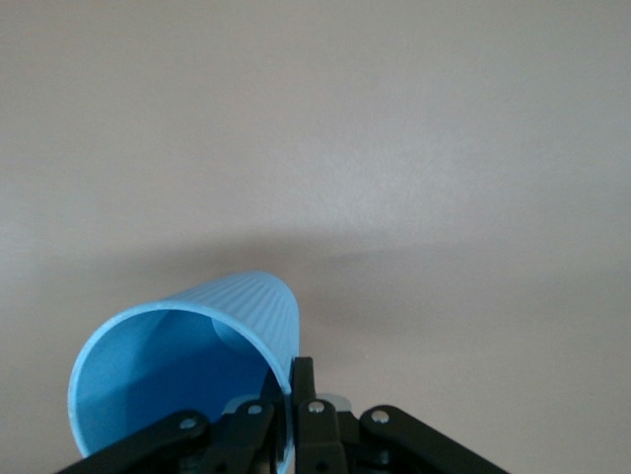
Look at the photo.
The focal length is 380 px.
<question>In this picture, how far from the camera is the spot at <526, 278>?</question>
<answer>304 millimetres.</answer>
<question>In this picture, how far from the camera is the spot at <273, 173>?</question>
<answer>298 millimetres.</answer>
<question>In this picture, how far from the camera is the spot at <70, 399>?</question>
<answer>134 millimetres.</answer>
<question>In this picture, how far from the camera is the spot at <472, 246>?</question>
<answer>302 millimetres.</answer>
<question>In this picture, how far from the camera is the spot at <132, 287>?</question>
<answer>302 millimetres.</answer>
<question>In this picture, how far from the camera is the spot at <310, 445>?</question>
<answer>92 millimetres.</answer>
